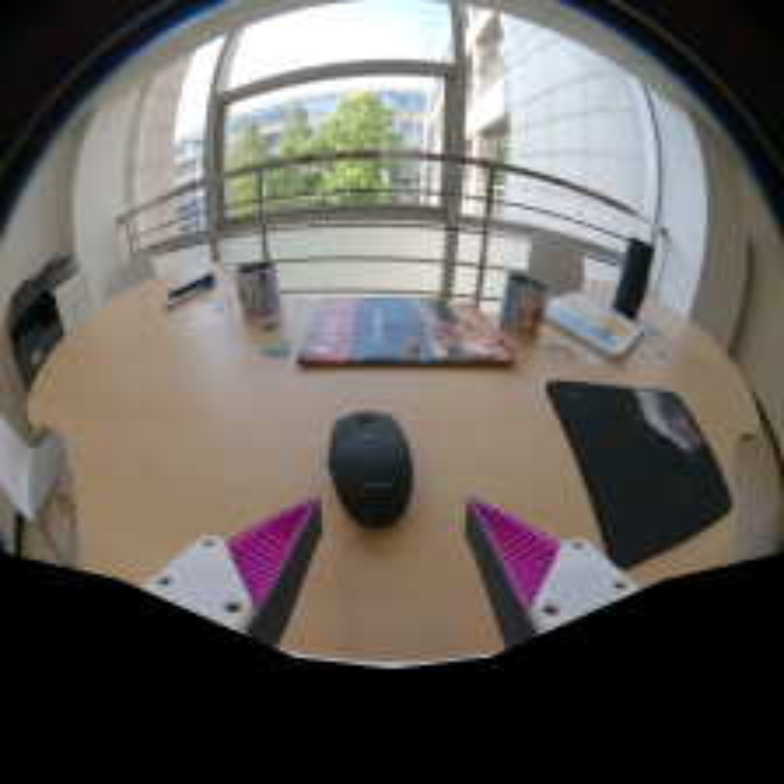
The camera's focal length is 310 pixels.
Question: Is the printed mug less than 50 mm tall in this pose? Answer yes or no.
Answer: no

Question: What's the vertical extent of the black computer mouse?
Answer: about 36 mm

